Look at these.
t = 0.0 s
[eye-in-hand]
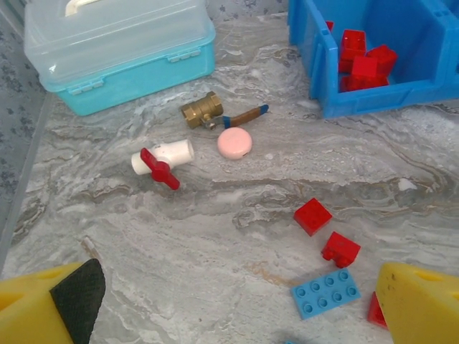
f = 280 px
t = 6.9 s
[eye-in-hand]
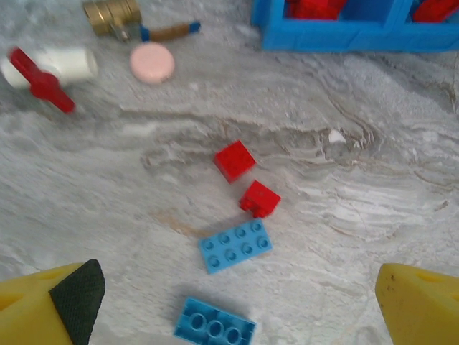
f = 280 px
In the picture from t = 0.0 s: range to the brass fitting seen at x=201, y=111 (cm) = 41.1
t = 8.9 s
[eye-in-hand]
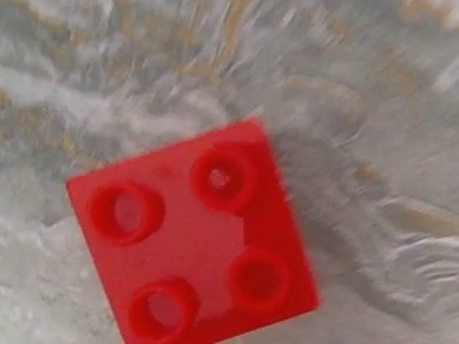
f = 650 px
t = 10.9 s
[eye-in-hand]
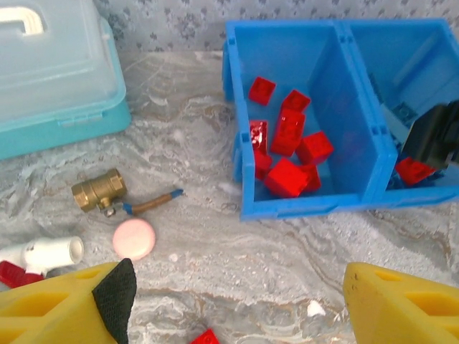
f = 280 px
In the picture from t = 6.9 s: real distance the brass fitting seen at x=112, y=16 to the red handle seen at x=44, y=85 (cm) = 11.4
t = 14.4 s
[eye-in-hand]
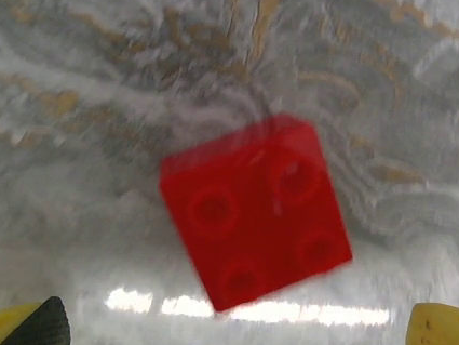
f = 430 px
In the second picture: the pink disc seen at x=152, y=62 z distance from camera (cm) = 31.0
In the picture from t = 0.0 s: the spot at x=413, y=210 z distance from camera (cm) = 34.1
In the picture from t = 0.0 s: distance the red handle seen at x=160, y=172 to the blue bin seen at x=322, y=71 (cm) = 25.5
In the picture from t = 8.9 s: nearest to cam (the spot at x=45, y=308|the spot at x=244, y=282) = spot at x=244, y=282
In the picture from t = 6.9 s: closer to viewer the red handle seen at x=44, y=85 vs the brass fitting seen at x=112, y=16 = red handle
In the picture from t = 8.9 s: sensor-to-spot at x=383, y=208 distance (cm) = 11.7
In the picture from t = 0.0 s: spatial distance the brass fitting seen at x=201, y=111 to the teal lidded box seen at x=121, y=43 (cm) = 14.4
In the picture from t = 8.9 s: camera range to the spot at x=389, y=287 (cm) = 11.7
